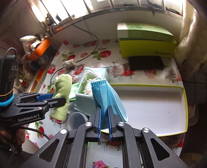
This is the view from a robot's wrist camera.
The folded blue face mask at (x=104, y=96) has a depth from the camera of 120 millimeters.
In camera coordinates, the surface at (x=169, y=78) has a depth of 242 millimeters.
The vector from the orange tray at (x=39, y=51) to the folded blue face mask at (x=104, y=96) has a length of 654 millimeters.
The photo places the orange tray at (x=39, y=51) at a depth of 439 millimeters.
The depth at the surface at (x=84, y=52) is 485 millimeters.
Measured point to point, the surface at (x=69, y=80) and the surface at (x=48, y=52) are 626 millimeters apart.
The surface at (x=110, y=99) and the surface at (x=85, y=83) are 154 millimeters apart.
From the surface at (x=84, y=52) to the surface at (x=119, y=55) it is 236 millimeters.
